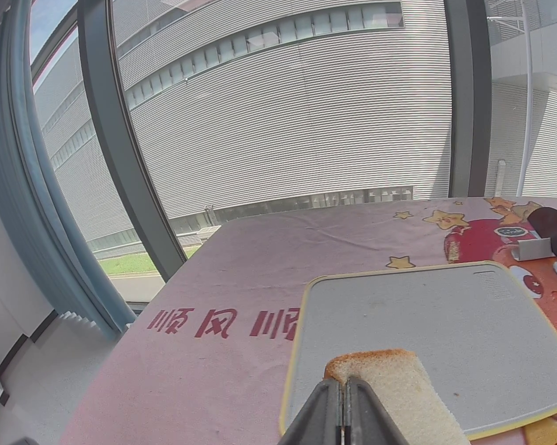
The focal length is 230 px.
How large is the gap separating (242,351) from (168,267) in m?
1.166

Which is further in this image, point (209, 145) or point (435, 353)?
point (209, 145)

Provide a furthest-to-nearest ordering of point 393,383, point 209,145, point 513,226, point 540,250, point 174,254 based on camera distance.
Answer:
1. point 174,254
2. point 209,145
3. point 513,226
4. point 540,250
5. point 393,383

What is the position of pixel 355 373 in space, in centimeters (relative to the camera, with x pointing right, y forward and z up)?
(2.7, 7.2, -5.7)

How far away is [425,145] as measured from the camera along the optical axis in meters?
0.686

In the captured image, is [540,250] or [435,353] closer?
[435,353]

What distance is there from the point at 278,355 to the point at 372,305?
0.110 m

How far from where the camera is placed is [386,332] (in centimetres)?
17.9

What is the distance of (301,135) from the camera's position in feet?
2.697

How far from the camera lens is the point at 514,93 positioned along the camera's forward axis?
1.584 ft

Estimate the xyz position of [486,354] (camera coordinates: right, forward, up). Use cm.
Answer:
(16.7, 11.8, -10.4)

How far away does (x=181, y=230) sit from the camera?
124.6 centimetres

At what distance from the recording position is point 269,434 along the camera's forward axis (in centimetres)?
13.0

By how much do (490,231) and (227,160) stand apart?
92.5 cm

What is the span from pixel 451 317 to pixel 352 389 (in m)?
0.175

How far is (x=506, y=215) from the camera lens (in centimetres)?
30.9

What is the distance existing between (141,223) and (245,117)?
725mm

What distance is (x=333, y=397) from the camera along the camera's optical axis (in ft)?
0.202

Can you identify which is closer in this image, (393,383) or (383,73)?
(393,383)

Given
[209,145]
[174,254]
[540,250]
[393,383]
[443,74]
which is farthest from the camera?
[174,254]

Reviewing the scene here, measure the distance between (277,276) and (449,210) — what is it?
35.5 centimetres

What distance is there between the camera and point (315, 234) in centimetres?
41.4

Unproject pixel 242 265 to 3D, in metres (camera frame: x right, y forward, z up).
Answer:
(-0.059, 0.378, -0.069)
